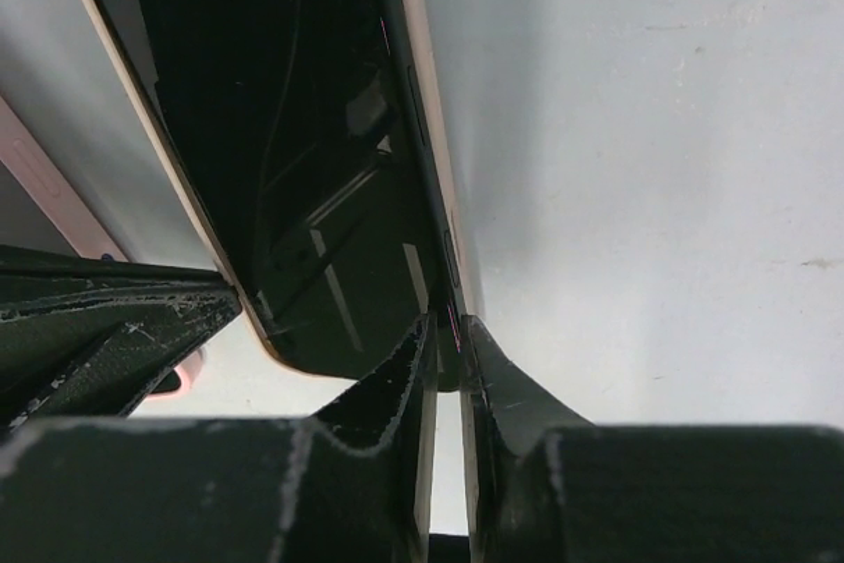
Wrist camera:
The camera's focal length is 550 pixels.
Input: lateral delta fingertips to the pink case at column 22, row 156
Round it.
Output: Left: 5 inches.
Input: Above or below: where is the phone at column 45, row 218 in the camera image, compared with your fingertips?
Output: Above.
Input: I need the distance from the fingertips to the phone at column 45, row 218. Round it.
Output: 5 inches.
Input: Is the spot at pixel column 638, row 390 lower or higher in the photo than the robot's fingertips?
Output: Lower.
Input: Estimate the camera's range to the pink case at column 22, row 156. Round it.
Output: 6 inches.
